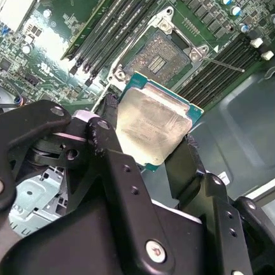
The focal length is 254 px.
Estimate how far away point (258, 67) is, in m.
0.284
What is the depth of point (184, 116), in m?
0.140
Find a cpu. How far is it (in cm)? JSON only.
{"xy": [153, 126], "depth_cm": 14.4}
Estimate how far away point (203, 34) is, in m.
0.266
